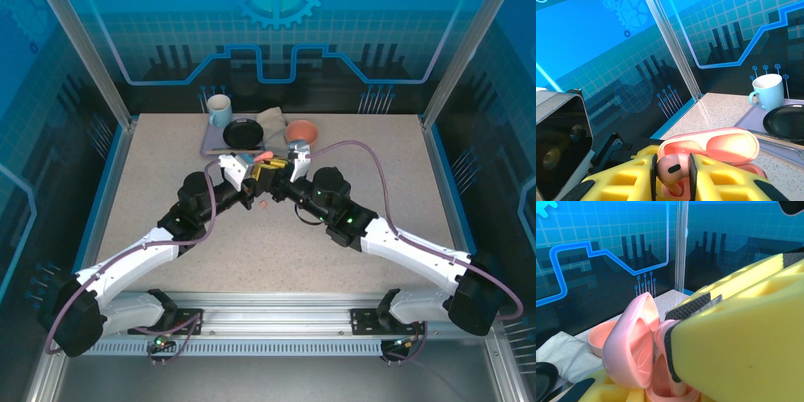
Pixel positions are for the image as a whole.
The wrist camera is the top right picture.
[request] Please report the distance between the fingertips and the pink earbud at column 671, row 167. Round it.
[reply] 1cm
